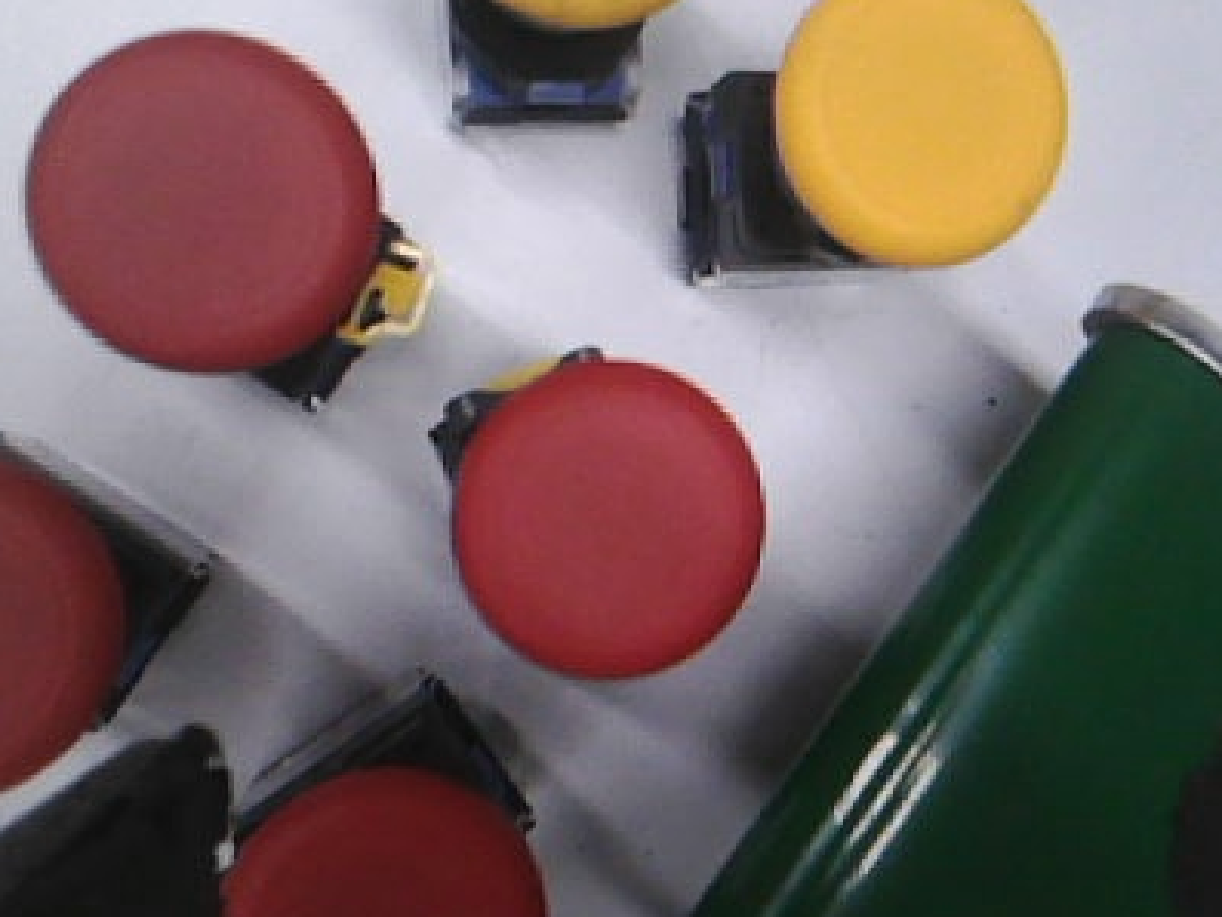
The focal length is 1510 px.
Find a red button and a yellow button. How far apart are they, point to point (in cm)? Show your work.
Red button: pixel (201, 176), depth ≈ 17.0 cm
Yellow button: pixel (918, 100), depth ≈ 18.9 cm
Gap in the image plane ≈ 8.4 cm
Depth gap = 18.9 - 17.0 = 1.9 cm
Straight-line distance = √(gap in the image plane² + depth gap²) = √(8.4² + 1.9²) = 8.6 cm
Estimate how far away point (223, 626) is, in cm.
24.5
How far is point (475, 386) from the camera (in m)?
0.253
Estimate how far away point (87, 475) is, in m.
0.240
